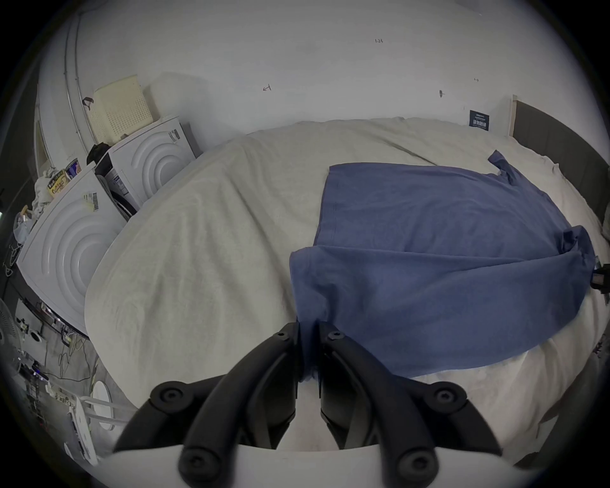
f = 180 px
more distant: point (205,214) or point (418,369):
point (205,214)
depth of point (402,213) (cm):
22.7
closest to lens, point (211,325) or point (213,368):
point (213,368)
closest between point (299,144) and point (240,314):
point (240,314)
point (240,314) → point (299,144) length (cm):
52.3
